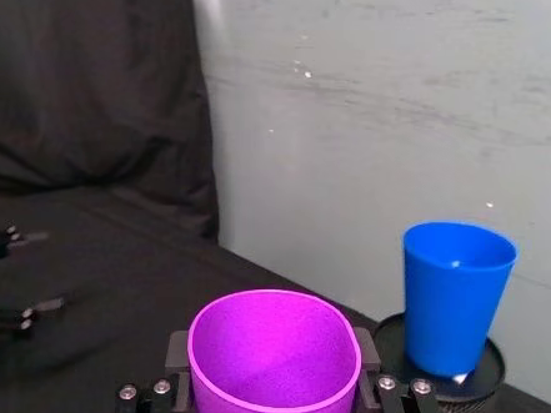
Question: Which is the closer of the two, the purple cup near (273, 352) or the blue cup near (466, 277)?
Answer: purple cup

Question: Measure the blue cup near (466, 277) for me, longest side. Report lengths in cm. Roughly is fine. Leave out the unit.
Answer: 9

